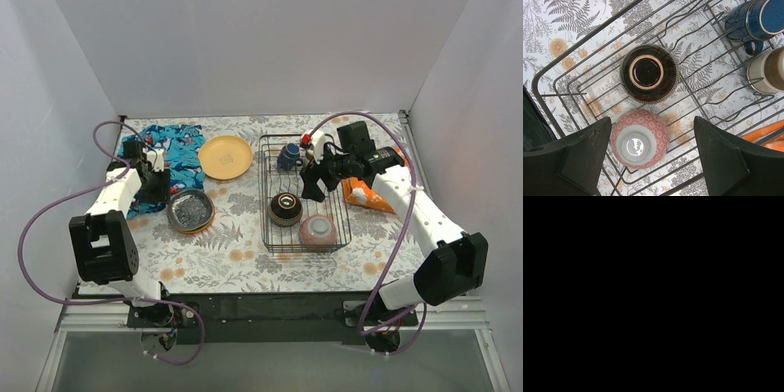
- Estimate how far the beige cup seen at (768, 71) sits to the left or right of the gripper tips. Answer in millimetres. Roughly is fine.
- 175 millimetres right
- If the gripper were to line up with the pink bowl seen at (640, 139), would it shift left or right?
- left
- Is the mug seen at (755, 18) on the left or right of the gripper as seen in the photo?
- right
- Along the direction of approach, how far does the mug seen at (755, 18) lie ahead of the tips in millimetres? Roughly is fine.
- 147 millimetres
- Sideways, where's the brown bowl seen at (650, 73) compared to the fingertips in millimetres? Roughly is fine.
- 5 millimetres left
